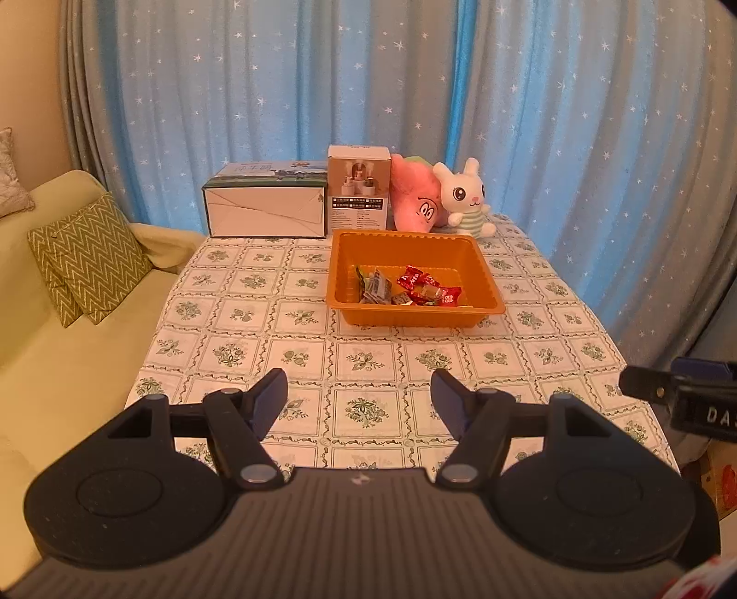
What depth does the camera see the spot at pixel (x=535, y=344) at? Answer: 52.3 cm.
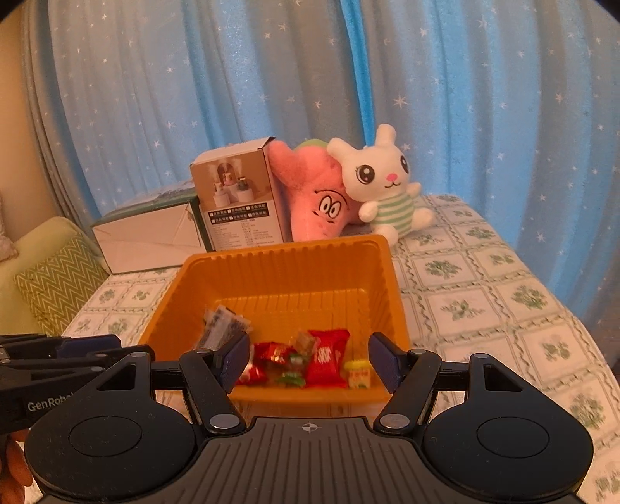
What depth does the camera see the spot at pixel (x=63, y=224) at? Answer: 100.5 cm.
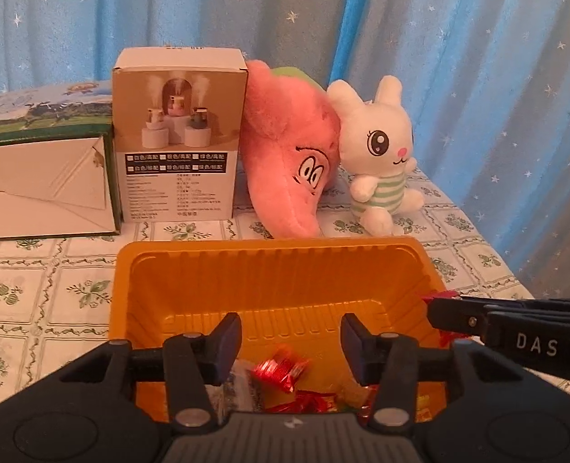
What depth does the camera see the spot at pixel (x=498, y=263) at? Answer: 42.6 cm.
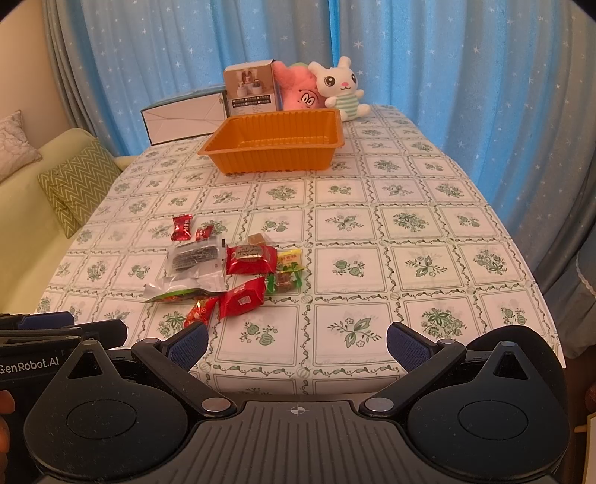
What depth does the camera see the spot at pixel (x=154, y=189) at? Answer: 54.4 cm.
